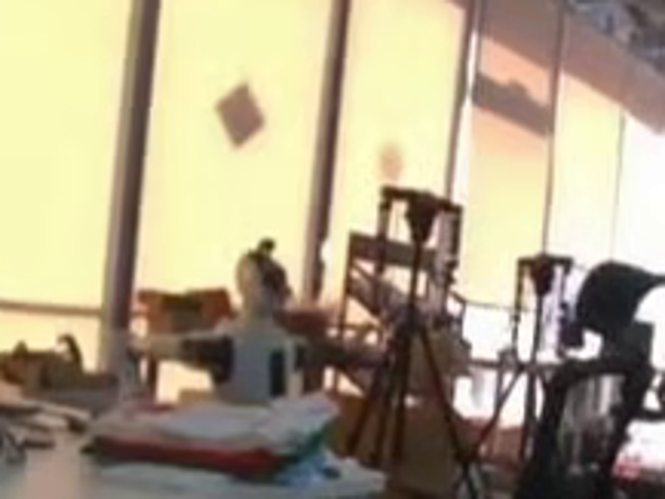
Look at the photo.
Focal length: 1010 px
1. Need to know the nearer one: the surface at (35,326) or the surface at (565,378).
The surface at (565,378)
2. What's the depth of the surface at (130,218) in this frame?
4.88 metres
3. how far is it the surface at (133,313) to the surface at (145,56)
1.16 metres
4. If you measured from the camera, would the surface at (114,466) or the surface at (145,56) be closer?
The surface at (114,466)
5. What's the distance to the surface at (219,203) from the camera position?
5.26 metres
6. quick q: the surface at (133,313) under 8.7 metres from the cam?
Yes
